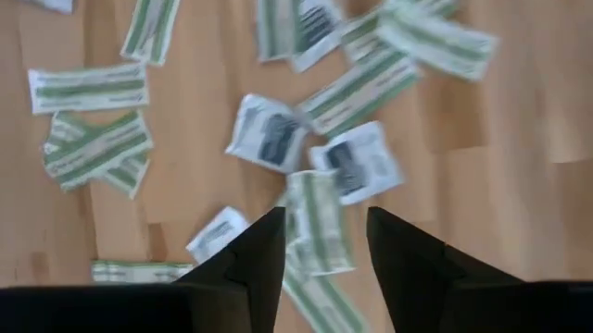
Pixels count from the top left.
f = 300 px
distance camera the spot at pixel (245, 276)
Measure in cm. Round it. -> 6
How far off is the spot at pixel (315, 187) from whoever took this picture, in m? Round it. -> 0.22
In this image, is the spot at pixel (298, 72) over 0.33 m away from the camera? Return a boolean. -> False
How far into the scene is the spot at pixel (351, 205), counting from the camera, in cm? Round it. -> 22
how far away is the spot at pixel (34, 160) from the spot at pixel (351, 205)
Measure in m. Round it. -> 0.25
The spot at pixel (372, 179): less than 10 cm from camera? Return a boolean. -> False
